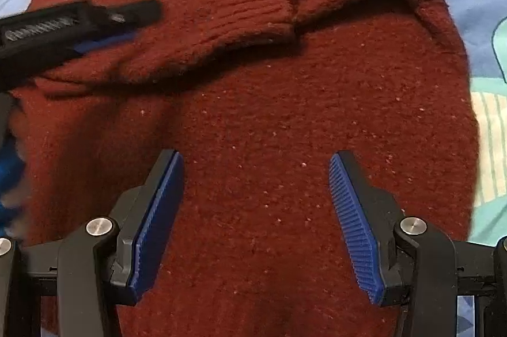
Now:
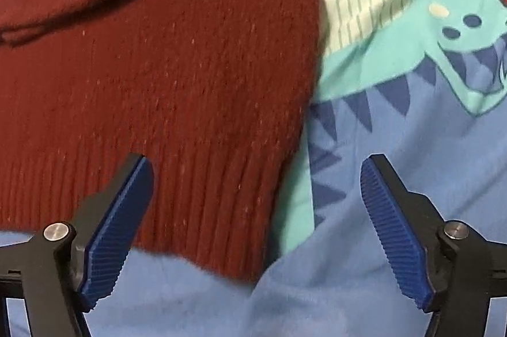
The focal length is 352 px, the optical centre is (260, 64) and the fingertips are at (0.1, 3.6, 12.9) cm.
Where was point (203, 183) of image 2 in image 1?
out of view
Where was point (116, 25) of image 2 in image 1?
[190, 114]
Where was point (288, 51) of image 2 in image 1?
[441, 204]
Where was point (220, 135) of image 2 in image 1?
[345, 310]
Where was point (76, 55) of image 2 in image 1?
[134, 143]
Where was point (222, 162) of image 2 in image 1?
out of view
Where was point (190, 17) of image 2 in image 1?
[298, 125]
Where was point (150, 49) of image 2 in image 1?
[240, 163]
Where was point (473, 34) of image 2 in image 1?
out of view
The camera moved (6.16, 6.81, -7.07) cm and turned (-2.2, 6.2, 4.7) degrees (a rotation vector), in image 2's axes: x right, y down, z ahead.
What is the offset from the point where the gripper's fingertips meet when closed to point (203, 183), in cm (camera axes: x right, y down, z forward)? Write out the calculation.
Match in image 1: out of view, so can't triangulate
Estimated depth ≈ 21.3 cm
Right of the camera ≈ -3.6 cm
Down from the camera ≈ 7.6 cm
Offset = (right, down, depth) − fingertips = (-3.6, 7.6, 21.3) − (0.1, 3.6, 12.9) = (-3.7, 4.0, 8.4) cm
Between the fingers? no
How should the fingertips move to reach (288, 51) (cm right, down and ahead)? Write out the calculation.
Match in image 1: (441, 204)
Lens distortion: too large to triangulate
Estimated depth ≈ 23.7 cm
Right of the camera = (x − centre x) × depth / focal length = (288 − 260) × 23.7 / 352 = 1.9 cm
Down from the camera = (y − centre y) × depth / focal length = (51 − 64) × 23.7 / 352 = -0.9 cm
Offset = (right, down, depth) − fingertips = (1.9, -0.9, 23.7) − (0.1, 3.6, 12.9) = (1.8, -4.5, 10.8) cm
Between the fingers? no
